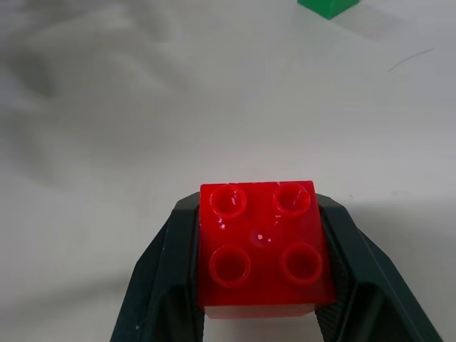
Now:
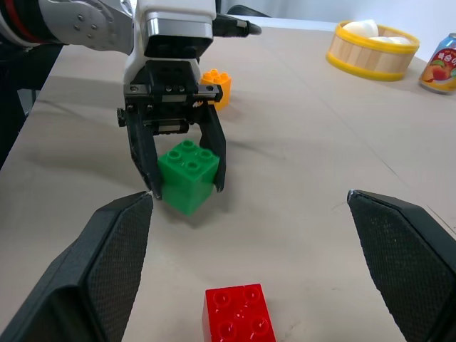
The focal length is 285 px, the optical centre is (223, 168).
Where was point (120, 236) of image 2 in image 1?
on the gripper
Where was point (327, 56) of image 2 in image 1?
out of view
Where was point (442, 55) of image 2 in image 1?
out of view
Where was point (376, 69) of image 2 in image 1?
out of view
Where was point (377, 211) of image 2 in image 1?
on the gripper
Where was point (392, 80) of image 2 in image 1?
out of view
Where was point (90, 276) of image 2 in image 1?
on the gripper
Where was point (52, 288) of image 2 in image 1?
on the gripper
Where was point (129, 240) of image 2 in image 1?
on the gripper
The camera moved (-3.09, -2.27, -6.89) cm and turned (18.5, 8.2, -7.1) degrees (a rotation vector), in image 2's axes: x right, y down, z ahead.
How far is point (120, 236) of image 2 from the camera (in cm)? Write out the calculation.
Match in image 1: it moves with the camera, so can't triangulate
Depth by eye ~ 7.2 cm
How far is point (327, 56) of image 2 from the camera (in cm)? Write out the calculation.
Match in image 1: out of view, so can't triangulate
Depth by eye ~ 61.5 cm
